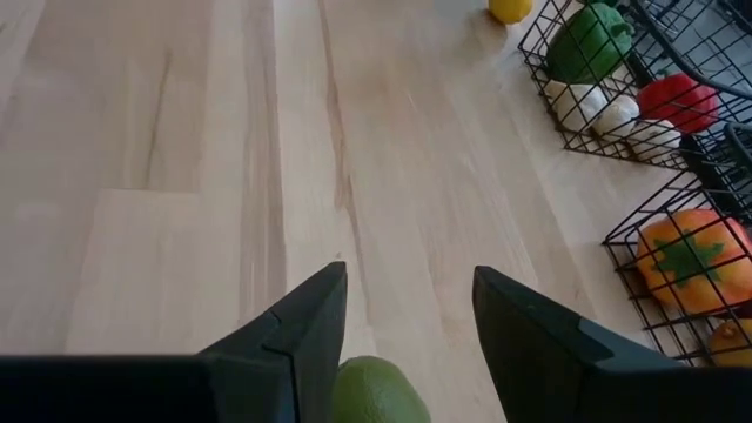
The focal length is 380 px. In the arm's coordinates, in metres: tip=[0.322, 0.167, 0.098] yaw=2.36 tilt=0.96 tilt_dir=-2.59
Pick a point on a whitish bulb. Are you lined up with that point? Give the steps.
Whitish bulb: pixel (578, 99)
Spot straight below the gripper: (330, 358)
Error right in the image ≈ 0.234 m
Error up in the image ≈ 0.266 m
Image right, in the arm's axes = (cos(yaw), sin(yaw)) = (cos(2.36), sin(2.36)) = (-0.710, 0.704)
Image up, in the arm's axes = (-sin(yaw), cos(yaw)) = (-0.704, -0.710)
Move = error right × image right + error up × image up = 0.234 × (-0.710, 0.704) + 0.266 × (-0.704, -0.710) = (-0.353, -0.024) m
Goal = tip + move = (0.322, 0.167) + (-0.353, -0.024) = (-0.031, 0.143) m
Distance to move = √((-0.353)² + (-0.024)²) = 0.354 m
Lined up (within 0.02 m)? 0.354 ≥ 0.02, so no
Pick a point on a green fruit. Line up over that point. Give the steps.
Green fruit: pixel (377, 398)
Spot straight below the gripper: (330, 358)
Error right in the image ≈ 0.013 m
Error up in the image ≈ -0.023 m
Image right, in the arm's axes = (cos(yaw), sin(yaw)) = (cos(2.36), sin(2.36)) = (-0.710, 0.704)
Image up, in the arm's axes = (-sin(yaw), cos(yaw)) = (-0.704, -0.710)
Move = error right × image right + error up × image up = 0.013 × (-0.710, 0.704) + (-0.023) × (-0.704, -0.710) = (0.007, 0.025) m
Goal = tip + move = (0.322, 0.167) + (0.007, 0.025) = (0.329, 0.192) m
Distance to move = √(0.007² + 0.025²) = 0.026 m
Lined up already (within 0.02 m)? 0.026 ≥ 0.02, so no
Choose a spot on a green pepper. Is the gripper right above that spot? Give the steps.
Green pepper: pixel (591, 42)
Spot straight below the gripper: (330, 358)
Error right in the image ≈ 0.251 m
Error up in the image ≈ 0.332 m
Image right, in the arm's axes = (cos(yaw), sin(yaw)) = (cos(2.36), sin(2.36)) = (-0.710, 0.704)
Image up, in the arm's axes = (-sin(yaw), cos(yaw)) = (-0.704, -0.710)
Move = error right × image right + error up × image up = 0.251 × (-0.710, 0.704) + 0.332 × (-0.704, -0.710) = (-0.412, -0.059) m
Goal = tip + move = (0.322, 0.167) + (-0.412, -0.059) = (-0.090, 0.108) m
Distance to move = √((-0.412)² + (-0.059)²) = 0.416 m
Lined up (within 0.02 m)? 0.416 ≥ 0.02, so no
